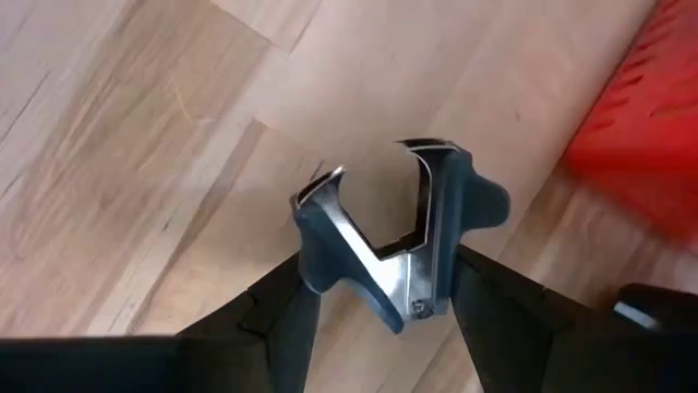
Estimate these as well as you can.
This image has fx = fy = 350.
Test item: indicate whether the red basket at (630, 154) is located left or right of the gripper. I'm going with right.
